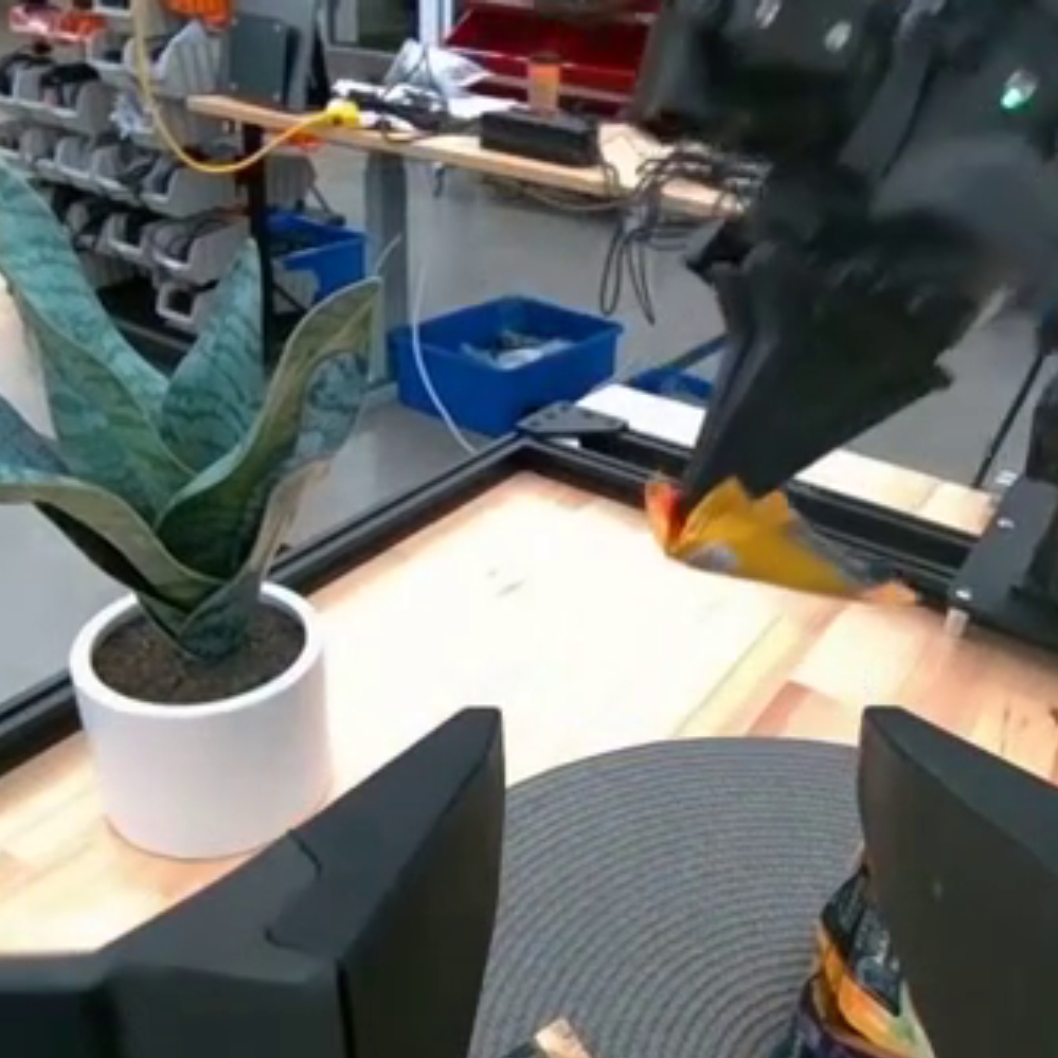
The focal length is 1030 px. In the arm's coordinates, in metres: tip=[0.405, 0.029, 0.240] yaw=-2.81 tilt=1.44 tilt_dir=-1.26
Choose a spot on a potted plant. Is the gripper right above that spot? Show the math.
Potted plant: at (179, 462)
Spot straight below the gripper: below the image
Gap right in the image ≈ -0.137 m
Gap up in the image ≈ 0.224 m
Image right, in the arm's axes = (cos(yaw), sin(yaw)) = (cos(-2.81), sin(-2.81)) = (-0.946, -0.326)
Image up, in the arm's axes = (-sin(yaw), cos(yaw)) = (0.326, -0.946)
Move = gap right × image right + gap up × image up = -0.137 × (-0.946, -0.326) + 0.224 × (0.326, -0.946) = (0.203, -0.167) m
Target = tip + move = (0.405, 0.029) + (0.203, -0.167) = (0.608, -0.138) m
Length of the move = √(0.203² + (-0.167)²) = 0.263 m
Lined up (within 0.02 m)? 0.263 ≥ 0.02, so no
